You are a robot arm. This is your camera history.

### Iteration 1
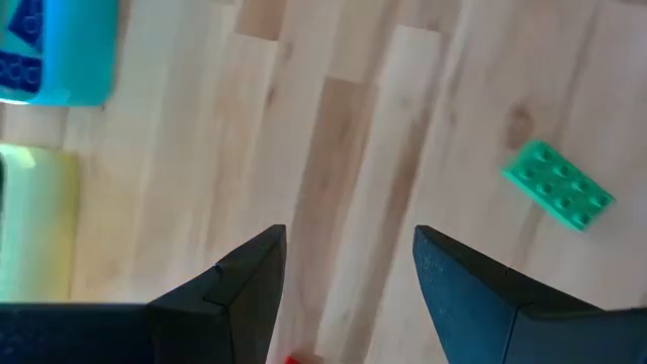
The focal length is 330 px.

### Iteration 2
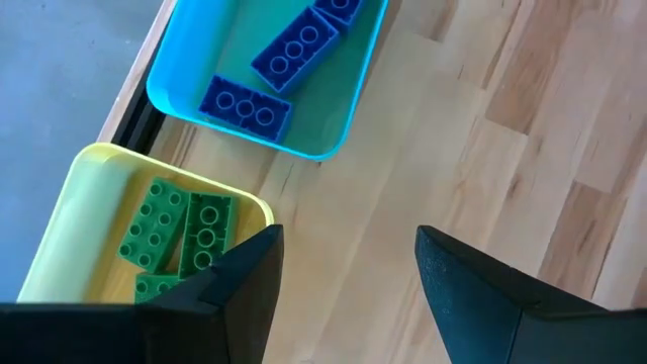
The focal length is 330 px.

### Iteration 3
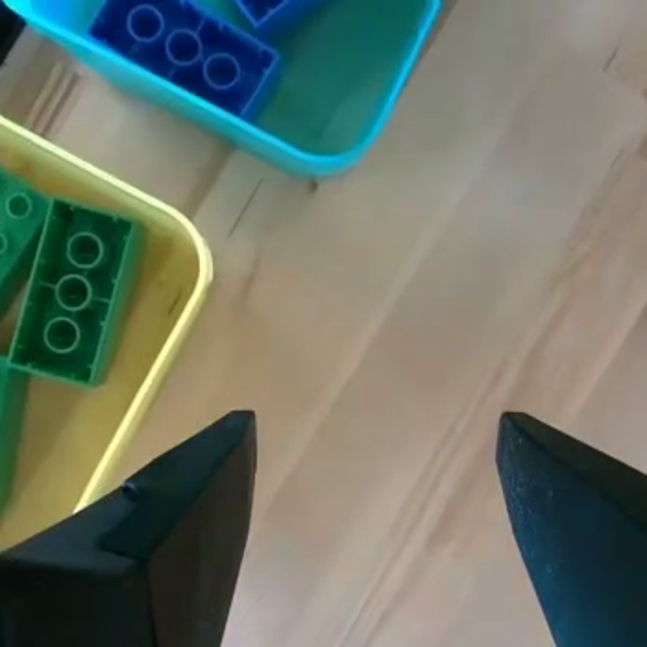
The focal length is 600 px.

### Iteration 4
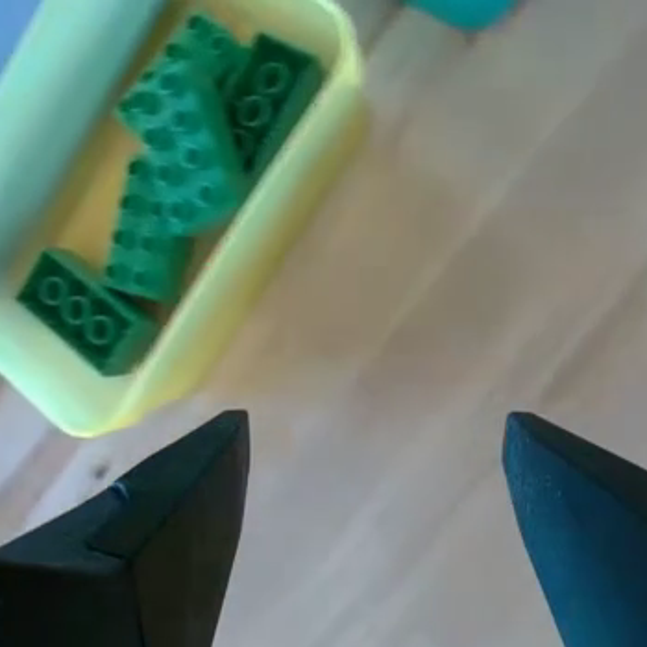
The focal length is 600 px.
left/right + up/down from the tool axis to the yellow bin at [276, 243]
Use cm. left by 3.5cm, up by 0.7cm
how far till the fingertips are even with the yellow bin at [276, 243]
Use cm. approximately 15.6cm
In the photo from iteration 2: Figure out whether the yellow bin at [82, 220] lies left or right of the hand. left
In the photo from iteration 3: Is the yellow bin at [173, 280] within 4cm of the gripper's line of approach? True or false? false
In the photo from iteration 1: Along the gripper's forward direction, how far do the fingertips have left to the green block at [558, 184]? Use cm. approximately 11.5cm
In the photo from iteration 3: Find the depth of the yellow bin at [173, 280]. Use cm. approximately 24.0cm
